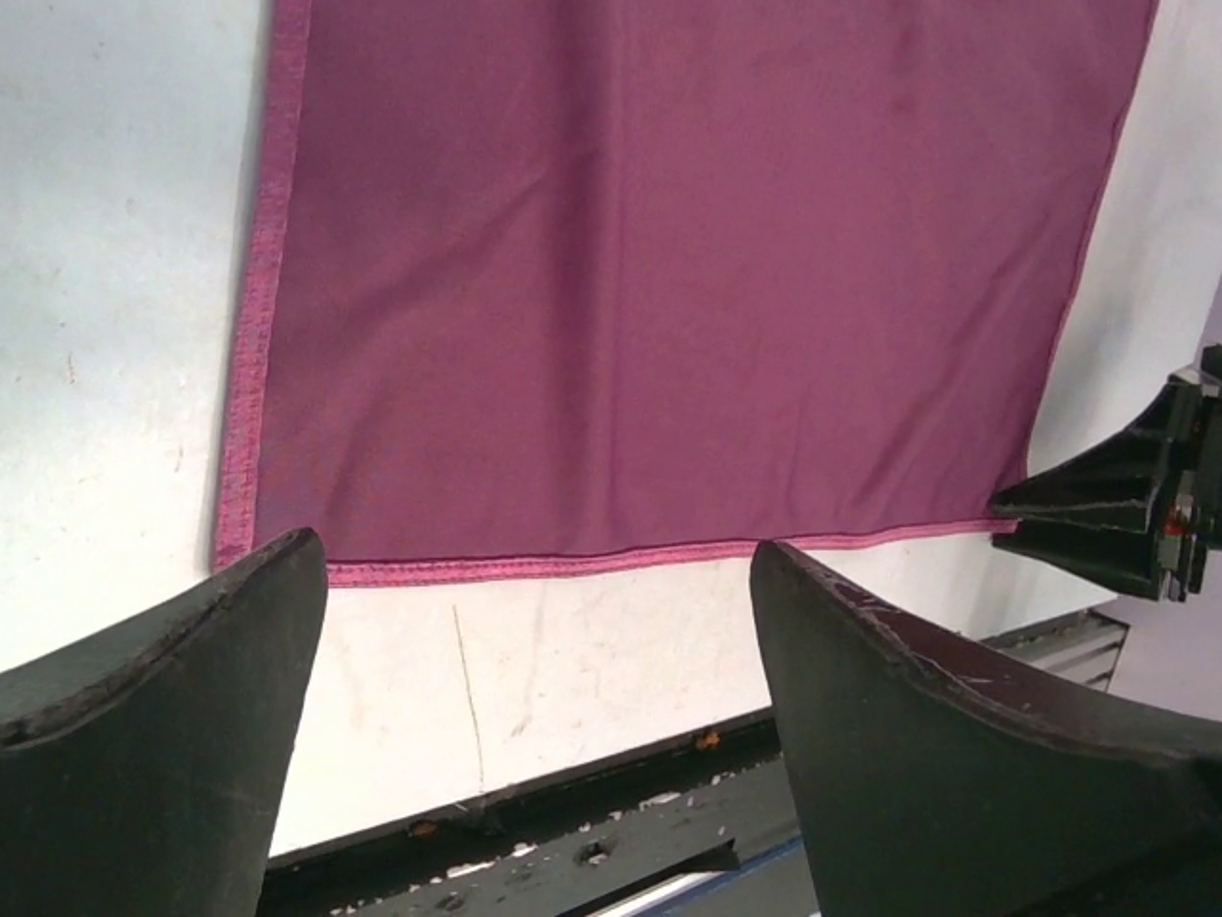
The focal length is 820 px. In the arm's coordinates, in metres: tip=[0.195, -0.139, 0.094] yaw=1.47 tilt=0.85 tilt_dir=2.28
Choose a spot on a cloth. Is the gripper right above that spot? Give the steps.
Cloth: pixel (663, 291)
Where the gripper would land: (328, 451)
Error right in the image: about 0.121 m
Error up in the image: about 0.034 m
Image right, in the arm's axes = (cos(yaw), sin(yaw)) = (cos(1.47), sin(1.47)) = (0.101, 0.995)
Image up, in the arm's axes = (-sin(yaw), cos(yaw)) = (-0.995, 0.101)
Move = error right * image right + error up * image up = 0.121 * (0.101, 0.995) + 0.034 * (-0.995, 0.101) = (-0.022, 0.124) m
Target = tip + move = (0.195, -0.139) + (-0.022, 0.124) = (0.173, -0.015) m
Length of the move = sqrt((-0.022)^2 + 0.124^2) = 0.126 m
Lined up (within 0.02 m)? 0.126 >= 0.02, so no
